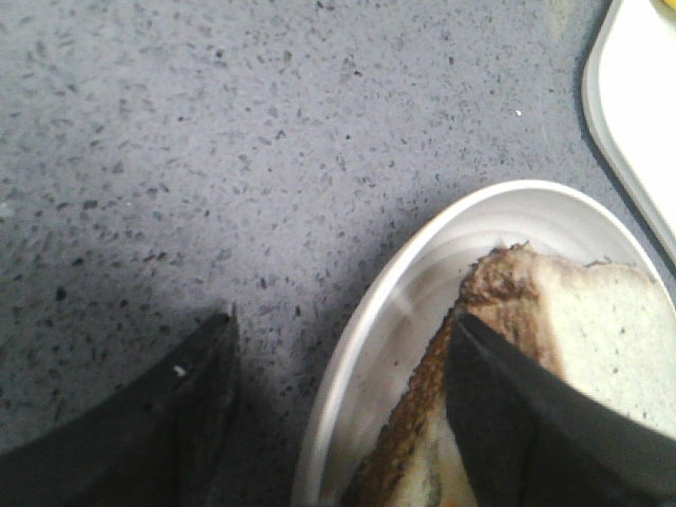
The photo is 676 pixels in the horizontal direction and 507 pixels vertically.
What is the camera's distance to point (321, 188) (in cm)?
14.8

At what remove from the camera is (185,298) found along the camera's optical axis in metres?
0.123

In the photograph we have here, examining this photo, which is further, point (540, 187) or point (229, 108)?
point (540, 187)

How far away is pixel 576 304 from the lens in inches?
5.71

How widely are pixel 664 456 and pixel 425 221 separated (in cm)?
11.1

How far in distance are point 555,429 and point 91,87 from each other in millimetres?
112

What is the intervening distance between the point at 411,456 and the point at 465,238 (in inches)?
2.69

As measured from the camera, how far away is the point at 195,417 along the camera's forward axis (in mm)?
88

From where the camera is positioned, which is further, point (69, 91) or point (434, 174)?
point (434, 174)

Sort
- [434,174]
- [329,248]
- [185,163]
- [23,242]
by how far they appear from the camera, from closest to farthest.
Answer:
[23,242]
[185,163]
[329,248]
[434,174]

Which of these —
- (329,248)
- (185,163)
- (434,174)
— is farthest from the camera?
(434,174)

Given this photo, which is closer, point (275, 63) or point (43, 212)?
point (43, 212)

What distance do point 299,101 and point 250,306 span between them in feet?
0.194

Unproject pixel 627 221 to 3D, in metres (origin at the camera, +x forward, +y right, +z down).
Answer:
(0.255, 0.141, -0.004)

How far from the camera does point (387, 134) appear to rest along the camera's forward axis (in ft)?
0.541

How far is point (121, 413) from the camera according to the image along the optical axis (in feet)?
0.249

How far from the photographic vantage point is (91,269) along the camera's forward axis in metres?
0.112

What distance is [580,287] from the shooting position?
0.150 metres

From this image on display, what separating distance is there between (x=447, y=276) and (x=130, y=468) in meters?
0.119

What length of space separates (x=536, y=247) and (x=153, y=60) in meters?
0.139

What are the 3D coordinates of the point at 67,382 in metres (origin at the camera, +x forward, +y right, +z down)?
(0.107, -0.056, 0.031)

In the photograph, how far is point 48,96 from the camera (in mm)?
110

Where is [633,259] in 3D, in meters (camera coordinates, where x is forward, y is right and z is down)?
(0.201, 0.113, 0.011)
